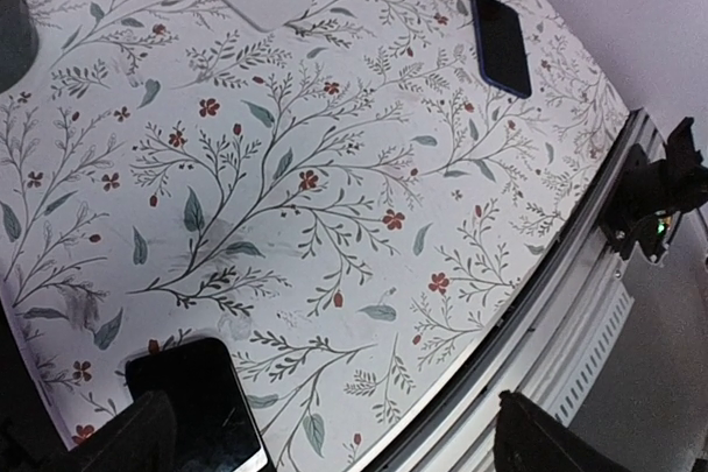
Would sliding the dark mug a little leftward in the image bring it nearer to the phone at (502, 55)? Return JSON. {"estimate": "no"}
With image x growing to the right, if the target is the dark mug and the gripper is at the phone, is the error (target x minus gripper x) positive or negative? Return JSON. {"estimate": "negative"}
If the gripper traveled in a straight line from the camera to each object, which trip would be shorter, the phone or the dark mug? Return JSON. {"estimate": "the dark mug"}
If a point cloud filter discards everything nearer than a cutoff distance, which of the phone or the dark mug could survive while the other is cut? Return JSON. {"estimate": "the phone"}
